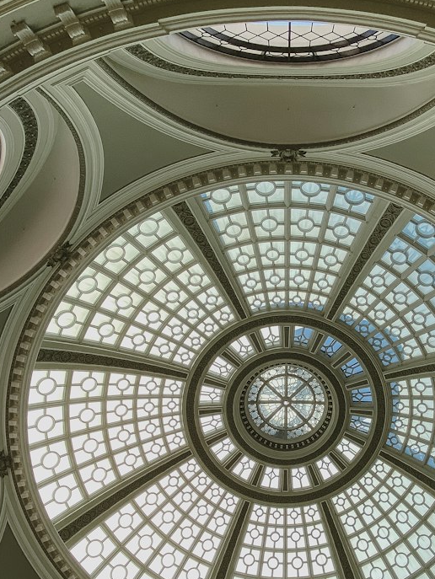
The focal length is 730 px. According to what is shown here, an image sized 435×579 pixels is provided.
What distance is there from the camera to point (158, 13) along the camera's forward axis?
10488mm

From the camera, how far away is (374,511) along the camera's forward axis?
22.9 m

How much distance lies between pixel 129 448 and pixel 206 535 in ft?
12.6

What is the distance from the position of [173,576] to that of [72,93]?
14.5m

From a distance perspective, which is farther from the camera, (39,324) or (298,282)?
(298,282)

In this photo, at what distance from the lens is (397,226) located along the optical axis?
2013 centimetres

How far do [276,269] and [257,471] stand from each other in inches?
265

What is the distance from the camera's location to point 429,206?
17.7m

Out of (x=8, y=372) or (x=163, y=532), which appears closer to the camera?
(x=8, y=372)

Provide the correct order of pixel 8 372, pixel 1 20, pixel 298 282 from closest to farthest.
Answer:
pixel 1 20 → pixel 8 372 → pixel 298 282

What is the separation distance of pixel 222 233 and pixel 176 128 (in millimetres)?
4757

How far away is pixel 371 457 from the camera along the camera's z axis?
2273 centimetres

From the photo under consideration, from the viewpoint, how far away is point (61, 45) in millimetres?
10424

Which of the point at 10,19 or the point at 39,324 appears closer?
the point at 10,19

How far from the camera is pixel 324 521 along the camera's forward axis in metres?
23.2

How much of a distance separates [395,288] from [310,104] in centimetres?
682

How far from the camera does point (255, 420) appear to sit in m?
23.7

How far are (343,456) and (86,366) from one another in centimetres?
868

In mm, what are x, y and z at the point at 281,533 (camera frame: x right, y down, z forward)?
(2088, 8088, 23331)

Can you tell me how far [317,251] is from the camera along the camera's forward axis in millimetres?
21842

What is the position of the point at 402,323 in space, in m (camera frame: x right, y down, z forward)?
(5.68, 1.03, 22.00)

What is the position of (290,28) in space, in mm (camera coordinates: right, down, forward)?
(1634, -5604, 16655)

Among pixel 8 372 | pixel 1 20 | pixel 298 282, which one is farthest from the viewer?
pixel 298 282
